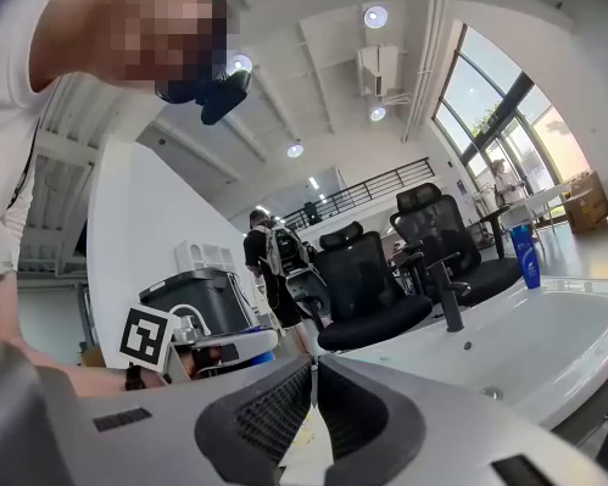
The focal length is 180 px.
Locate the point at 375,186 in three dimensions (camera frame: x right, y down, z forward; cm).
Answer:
(240.3, -194.0, 589.2)

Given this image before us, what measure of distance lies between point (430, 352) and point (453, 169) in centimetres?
628.3

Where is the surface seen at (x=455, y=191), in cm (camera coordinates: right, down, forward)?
(461.7, -171.2, 461.5)

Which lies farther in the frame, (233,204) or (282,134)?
(233,204)

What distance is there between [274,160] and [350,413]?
24.585 feet

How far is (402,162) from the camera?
18.765 feet

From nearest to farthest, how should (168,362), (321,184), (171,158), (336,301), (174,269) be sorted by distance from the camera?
(168,362) < (336,301) < (174,269) < (171,158) < (321,184)

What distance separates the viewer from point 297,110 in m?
5.307

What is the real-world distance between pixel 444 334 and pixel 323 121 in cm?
720.1

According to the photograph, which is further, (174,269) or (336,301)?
(174,269)

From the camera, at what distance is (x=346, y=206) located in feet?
20.417

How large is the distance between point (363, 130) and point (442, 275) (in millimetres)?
7327

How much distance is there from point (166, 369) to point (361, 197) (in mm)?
6474

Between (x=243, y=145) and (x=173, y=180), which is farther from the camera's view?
(x=243, y=145)

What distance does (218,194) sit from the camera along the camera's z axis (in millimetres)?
7146

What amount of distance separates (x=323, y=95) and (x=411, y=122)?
2.901 m

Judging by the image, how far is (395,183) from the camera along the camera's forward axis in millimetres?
5679

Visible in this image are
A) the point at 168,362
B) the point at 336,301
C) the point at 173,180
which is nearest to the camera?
the point at 168,362

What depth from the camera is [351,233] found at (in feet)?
4.613

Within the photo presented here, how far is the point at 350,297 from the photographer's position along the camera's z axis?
115.8 centimetres

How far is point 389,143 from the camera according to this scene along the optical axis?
19.253 ft

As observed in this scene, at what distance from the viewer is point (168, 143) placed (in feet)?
14.640

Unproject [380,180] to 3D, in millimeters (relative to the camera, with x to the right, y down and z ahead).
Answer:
(2565, -2155, 5841)
